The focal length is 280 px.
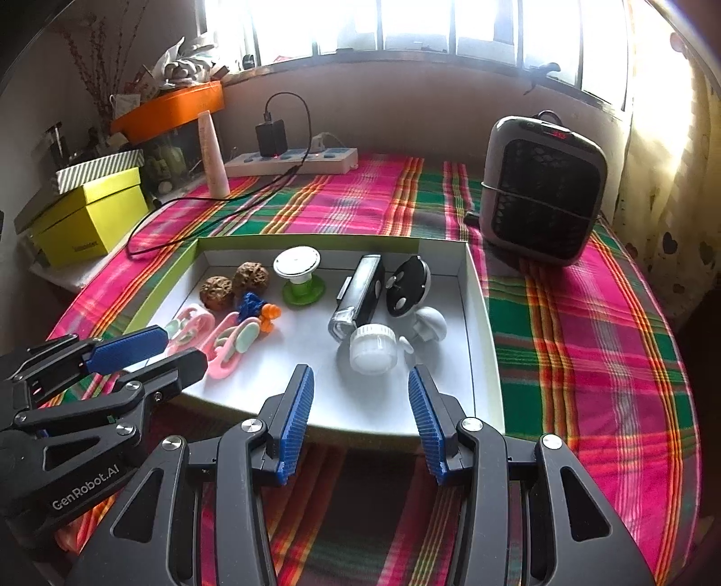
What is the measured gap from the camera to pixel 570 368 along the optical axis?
15.2 cm

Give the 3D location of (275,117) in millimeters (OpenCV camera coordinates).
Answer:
(-186, -411, 499)

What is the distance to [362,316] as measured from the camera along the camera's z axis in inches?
6.69

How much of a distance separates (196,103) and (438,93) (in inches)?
18.86

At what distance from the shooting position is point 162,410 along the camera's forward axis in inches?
5.75

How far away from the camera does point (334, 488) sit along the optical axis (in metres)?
0.118

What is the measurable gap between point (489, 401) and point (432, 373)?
45 millimetres

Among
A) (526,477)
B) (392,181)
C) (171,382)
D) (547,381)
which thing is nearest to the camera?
(526,477)

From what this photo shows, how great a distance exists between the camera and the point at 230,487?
0.052 m

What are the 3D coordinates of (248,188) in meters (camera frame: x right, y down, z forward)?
(-0.179, -0.185, 0.399)

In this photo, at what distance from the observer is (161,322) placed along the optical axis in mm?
186

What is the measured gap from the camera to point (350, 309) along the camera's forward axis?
165mm

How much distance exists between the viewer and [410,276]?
18.5 cm

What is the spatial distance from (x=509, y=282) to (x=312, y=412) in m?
0.189

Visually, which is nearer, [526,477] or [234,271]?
[526,477]

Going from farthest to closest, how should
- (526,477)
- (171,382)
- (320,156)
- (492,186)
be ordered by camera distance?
1. (320,156)
2. (492,186)
3. (171,382)
4. (526,477)

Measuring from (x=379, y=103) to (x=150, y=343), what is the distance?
0.547 m

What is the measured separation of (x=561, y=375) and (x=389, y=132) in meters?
0.518

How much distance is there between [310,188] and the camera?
36.4cm

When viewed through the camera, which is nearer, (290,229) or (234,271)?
(234,271)

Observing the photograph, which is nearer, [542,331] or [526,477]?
[526,477]

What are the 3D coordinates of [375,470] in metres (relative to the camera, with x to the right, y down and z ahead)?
(0.009, 0.087, 0.125)

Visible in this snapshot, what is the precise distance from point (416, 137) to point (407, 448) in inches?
21.26
